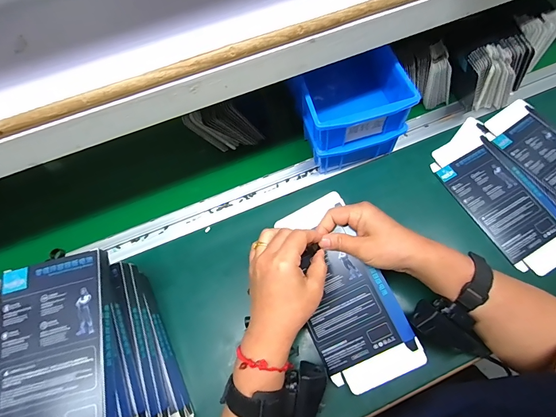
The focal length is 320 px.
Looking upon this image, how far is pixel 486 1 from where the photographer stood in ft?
1.133

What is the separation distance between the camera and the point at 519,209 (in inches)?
16.78

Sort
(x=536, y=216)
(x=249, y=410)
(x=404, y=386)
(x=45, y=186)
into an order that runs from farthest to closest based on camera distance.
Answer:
(x=45, y=186), (x=536, y=216), (x=404, y=386), (x=249, y=410)

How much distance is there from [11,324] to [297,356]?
0.941 ft

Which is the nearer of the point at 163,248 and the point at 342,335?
the point at 342,335

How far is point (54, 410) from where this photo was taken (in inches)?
11.40

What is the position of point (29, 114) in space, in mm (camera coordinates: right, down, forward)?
(-203, -78, 283)

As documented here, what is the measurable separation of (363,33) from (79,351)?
1.342 feet

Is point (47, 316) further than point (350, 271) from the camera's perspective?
No

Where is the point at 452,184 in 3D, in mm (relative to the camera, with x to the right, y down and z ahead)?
(263, -36, 460)

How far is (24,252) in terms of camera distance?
0.742 metres

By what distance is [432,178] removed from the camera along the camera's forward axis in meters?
0.473

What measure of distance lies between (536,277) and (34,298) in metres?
0.572

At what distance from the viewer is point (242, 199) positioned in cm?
49.4

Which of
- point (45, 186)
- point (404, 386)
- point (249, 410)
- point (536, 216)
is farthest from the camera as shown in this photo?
point (45, 186)

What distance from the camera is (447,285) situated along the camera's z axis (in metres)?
0.339

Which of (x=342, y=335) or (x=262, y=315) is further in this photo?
(x=342, y=335)

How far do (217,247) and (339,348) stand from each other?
0.211m

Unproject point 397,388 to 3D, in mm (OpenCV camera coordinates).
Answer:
(139, 208, 361)

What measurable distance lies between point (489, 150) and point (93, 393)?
0.576 meters

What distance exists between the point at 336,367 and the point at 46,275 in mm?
319

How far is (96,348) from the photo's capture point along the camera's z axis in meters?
0.303

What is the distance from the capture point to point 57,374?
300 mm
